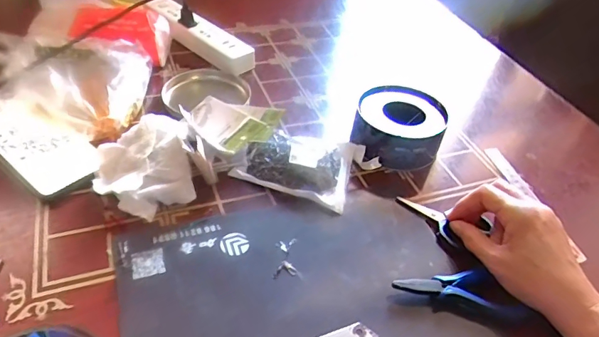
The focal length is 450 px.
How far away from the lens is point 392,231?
47.1 cm

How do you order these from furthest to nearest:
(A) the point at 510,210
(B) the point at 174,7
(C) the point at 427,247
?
(B) the point at 174,7
(C) the point at 427,247
(A) the point at 510,210

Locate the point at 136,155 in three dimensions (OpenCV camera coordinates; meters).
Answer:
(-0.174, -0.014, 0.479)

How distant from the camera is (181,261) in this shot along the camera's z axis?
0.419 metres

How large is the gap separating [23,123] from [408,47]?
858 millimetres

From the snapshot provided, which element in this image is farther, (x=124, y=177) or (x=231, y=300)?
(x=124, y=177)

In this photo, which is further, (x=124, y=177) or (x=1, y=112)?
(x=1, y=112)

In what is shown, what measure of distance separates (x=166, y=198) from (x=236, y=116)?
14.3 centimetres

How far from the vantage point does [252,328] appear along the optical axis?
0.378 m

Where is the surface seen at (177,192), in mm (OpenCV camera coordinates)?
(-126, 25, 465)

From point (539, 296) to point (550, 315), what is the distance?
18 millimetres

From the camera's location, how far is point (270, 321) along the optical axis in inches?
15.17

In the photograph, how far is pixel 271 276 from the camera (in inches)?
16.28

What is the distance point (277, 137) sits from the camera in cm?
52.1

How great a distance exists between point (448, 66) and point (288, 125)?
1.804 ft

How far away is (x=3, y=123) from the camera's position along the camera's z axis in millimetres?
525

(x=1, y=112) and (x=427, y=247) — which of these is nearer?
(x=427, y=247)

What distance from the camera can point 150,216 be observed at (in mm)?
451

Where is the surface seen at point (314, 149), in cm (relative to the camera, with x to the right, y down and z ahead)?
(1.8, -2.2, 51.7)

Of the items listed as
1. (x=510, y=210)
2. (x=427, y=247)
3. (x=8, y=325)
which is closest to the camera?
(x=8, y=325)

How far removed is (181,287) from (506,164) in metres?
0.419

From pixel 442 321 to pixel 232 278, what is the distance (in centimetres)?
19.6

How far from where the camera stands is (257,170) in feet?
1.656
